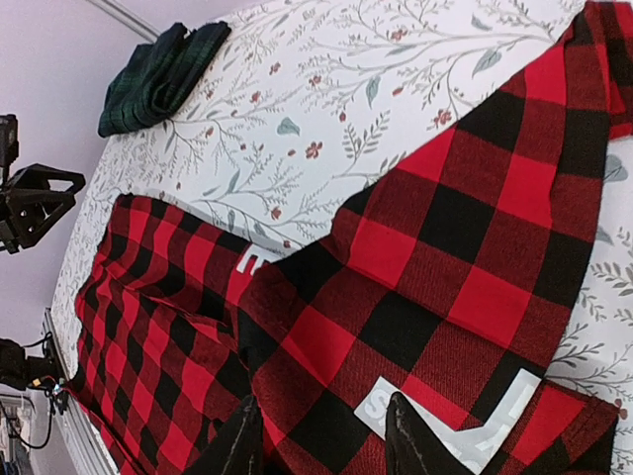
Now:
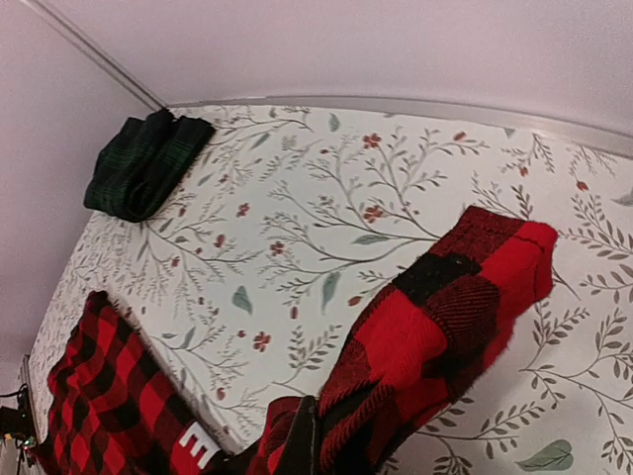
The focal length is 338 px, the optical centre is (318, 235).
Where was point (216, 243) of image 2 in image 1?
[251, 100]
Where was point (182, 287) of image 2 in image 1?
[220, 146]
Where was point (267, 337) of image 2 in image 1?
[319, 144]
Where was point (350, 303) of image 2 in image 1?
[394, 94]
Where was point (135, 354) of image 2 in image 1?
[175, 220]
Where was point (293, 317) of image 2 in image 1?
[342, 120]
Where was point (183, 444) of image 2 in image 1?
[241, 270]
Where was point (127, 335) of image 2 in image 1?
[163, 210]
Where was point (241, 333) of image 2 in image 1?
[291, 152]
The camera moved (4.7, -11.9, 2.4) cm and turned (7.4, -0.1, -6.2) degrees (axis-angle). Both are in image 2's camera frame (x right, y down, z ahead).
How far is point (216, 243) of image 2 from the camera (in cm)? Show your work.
Match in image 1: (251, 100)
Lens distortion: too large to triangulate
Estimated depth ≈ 33.9 cm
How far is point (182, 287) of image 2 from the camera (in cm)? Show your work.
Match in image 1: (220, 146)
Lens distortion: too large to triangulate
Estimated depth ≈ 33.8 cm
